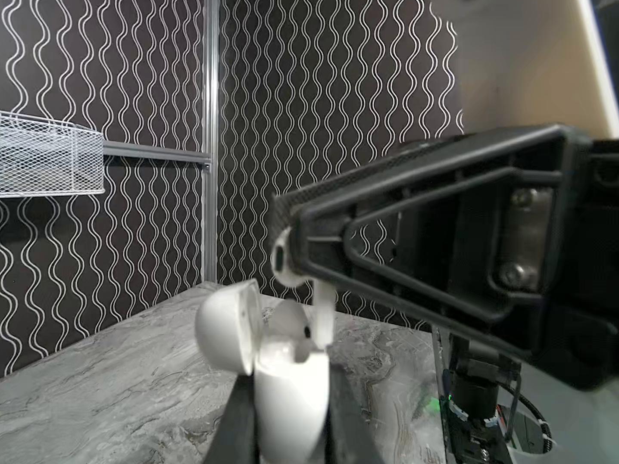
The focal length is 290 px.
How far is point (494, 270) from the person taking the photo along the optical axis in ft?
0.31

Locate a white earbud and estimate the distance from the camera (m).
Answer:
(282, 263), 0.079 m

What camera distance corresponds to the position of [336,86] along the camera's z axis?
31.10 inches

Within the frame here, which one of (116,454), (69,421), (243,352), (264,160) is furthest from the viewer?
(264,160)

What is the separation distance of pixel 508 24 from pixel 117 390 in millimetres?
637

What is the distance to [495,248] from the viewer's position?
0.09 m

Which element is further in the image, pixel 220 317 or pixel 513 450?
pixel 513 450

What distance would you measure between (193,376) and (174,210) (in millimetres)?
507

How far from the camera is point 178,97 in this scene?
2.738 feet

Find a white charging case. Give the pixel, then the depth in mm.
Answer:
[292,406], 72 mm

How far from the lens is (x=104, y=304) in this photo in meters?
0.69

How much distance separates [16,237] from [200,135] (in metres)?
0.56

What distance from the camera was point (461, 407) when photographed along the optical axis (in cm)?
47.5

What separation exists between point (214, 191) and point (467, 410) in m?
0.87

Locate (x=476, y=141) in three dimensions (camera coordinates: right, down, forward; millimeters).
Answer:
(50, -26, 88)

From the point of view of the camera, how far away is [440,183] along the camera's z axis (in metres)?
0.08

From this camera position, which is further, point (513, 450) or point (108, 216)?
point (108, 216)

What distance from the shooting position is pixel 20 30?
0.48 meters

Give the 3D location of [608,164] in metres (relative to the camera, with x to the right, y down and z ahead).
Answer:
(0.086, -0.018, 0.087)
